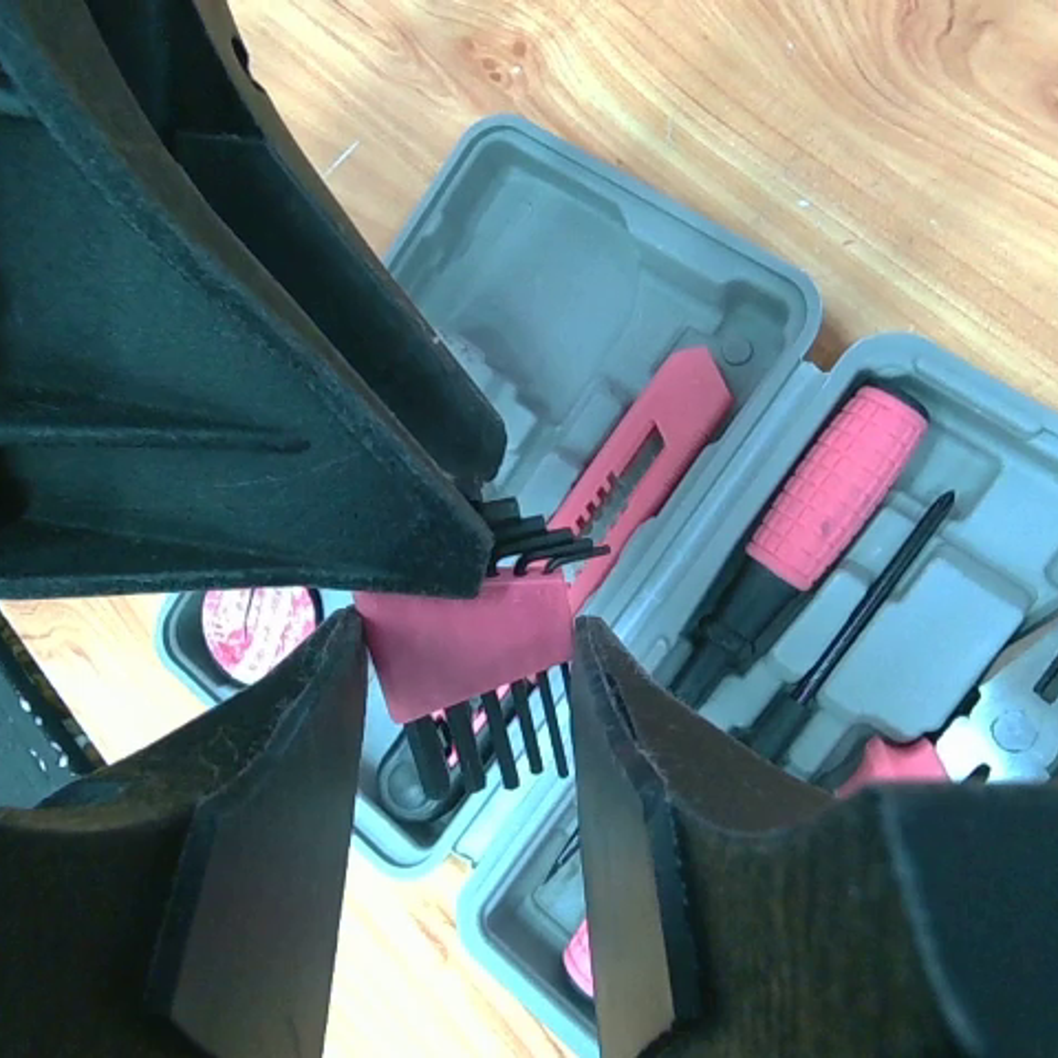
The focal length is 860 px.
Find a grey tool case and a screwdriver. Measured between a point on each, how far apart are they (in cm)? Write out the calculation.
Grey tool case: at (565, 276), depth ≈ 26.4 cm
Screwdriver: at (838, 483), depth ≈ 21.4 cm
Difference across the image ≈ 9.3 cm
Depth difference = 26.4 - 21.4 = 5.0 cm
Distance = sqrt(difference across the image^2 + depth difference^2) = sqrt(9.3^2 + 5.0^2) = 10.6 cm
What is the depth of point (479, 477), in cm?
16.0
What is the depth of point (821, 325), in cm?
24.3
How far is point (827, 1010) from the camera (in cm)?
3.9
